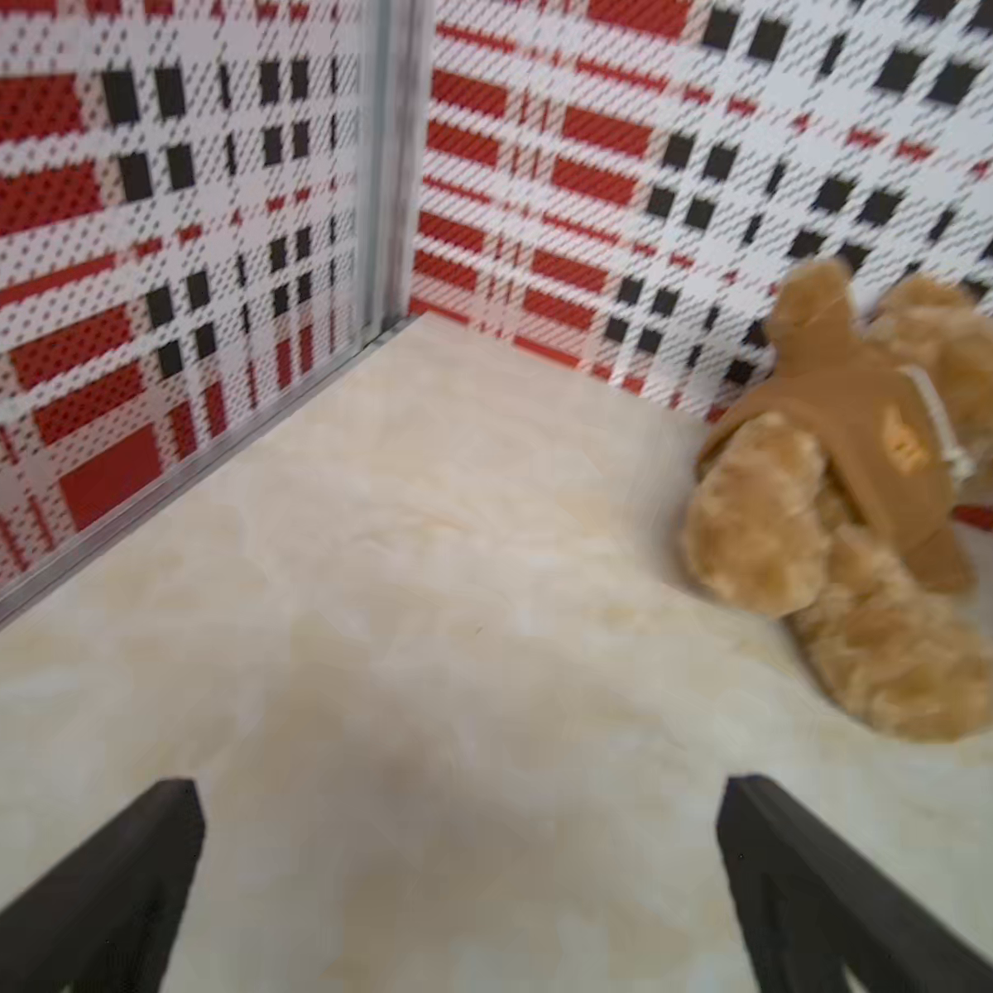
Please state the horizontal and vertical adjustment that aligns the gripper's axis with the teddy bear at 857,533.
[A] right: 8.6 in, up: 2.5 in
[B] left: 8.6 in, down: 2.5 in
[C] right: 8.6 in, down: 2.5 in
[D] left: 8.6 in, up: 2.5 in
C

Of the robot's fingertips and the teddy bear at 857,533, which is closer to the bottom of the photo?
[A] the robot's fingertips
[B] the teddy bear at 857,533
A

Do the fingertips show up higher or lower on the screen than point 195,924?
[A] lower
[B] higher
B

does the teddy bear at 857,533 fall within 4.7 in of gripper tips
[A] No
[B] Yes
A

